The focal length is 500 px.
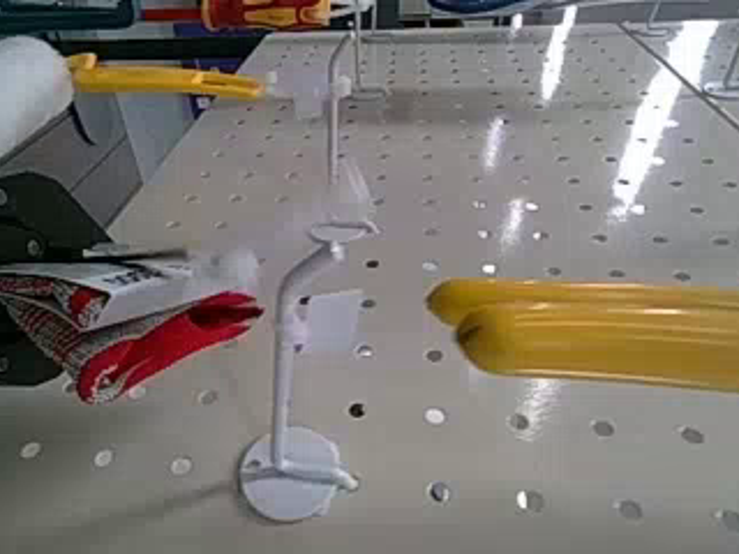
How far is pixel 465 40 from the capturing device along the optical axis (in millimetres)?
547

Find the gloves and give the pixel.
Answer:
(121, 324)

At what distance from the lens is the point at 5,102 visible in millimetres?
215

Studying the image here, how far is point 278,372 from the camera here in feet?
0.407

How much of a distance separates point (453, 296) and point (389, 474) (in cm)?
8.0

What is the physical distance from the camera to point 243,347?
0.208 metres

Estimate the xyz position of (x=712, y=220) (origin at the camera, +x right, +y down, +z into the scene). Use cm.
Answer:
(18.1, -3.0, 28.1)

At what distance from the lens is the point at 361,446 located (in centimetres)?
17.5

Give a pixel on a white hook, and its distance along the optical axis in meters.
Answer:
(282, 372), 0.124 meters

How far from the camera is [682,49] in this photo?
0.501m

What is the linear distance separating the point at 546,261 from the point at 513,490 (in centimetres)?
12.4

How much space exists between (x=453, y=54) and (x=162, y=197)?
34.4 centimetres

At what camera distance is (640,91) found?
1.389 feet

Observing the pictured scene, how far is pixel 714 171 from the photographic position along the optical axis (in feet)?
1.054

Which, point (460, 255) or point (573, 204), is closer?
point (460, 255)

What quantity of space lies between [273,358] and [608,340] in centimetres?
14.8

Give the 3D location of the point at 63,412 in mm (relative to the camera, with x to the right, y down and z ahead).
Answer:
(-118, 52, 181)

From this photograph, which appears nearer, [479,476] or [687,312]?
[687,312]

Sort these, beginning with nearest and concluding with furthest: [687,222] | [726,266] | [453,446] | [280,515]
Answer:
[280,515], [453,446], [726,266], [687,222]
